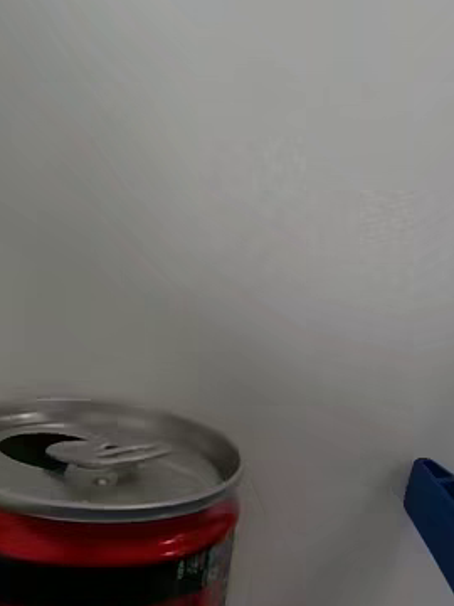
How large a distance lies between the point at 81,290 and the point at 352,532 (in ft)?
0.255

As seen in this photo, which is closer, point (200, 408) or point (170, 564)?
point (170, 564)

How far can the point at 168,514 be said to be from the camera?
92 mm

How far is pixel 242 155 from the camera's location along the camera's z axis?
0.437 feet

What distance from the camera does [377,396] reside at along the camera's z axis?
142 millimetres

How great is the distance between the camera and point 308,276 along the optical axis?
137mm

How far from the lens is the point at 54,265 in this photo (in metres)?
0.132

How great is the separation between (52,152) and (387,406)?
8.7 centimetres

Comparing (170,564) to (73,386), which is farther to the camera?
(73,386)

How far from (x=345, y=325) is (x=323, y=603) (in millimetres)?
62

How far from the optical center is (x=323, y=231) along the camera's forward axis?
0.447ft

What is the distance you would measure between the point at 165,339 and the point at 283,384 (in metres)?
0.026

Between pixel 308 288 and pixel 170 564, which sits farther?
pixel 308 288

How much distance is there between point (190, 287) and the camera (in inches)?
5.33

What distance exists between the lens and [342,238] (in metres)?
0.137

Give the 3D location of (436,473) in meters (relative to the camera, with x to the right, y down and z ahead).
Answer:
(0.043, 0.035, 0.139)

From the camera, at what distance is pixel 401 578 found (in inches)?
5.79

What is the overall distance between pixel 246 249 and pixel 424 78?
0.161 feet

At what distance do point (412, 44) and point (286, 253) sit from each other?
1.89 inches

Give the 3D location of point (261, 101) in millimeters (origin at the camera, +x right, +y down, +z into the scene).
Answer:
(7, -40, 132)

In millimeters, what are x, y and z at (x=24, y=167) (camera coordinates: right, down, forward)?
(-41, -27, 130)
